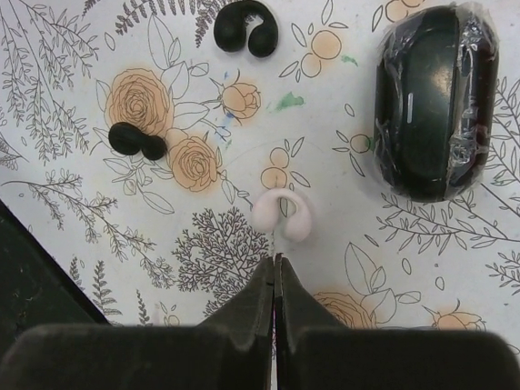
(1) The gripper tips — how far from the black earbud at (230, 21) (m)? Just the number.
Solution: 0.103
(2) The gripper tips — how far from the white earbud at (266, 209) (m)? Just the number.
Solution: 0.030
